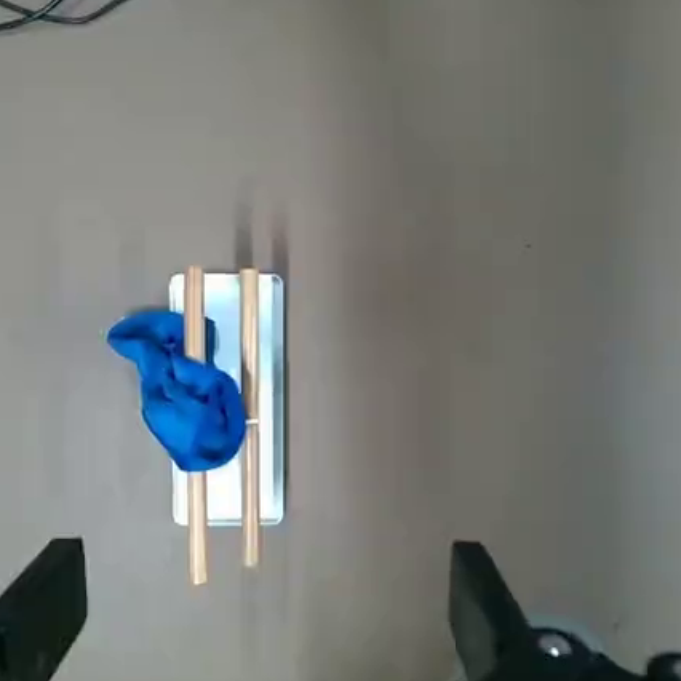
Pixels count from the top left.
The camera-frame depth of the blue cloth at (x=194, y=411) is 0.443 metres.
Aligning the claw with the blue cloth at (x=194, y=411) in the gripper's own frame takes 0.075 metres left and 0.030 metres down.
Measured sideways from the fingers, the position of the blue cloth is 0.075 metres left.
